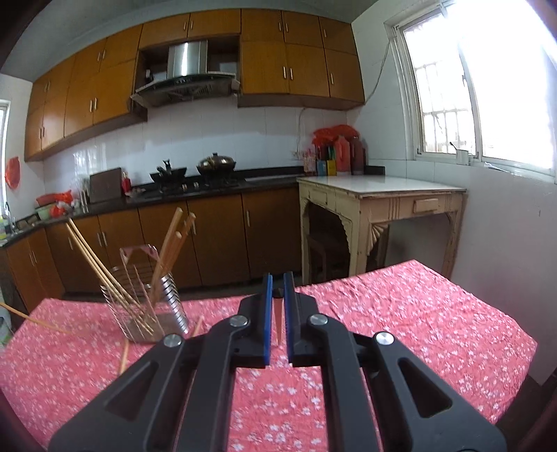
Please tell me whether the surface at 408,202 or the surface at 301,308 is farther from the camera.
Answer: The surface at 408,202.
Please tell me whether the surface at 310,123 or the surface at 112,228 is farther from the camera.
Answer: The surface at 310,123.
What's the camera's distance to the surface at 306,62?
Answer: 1.37 m.
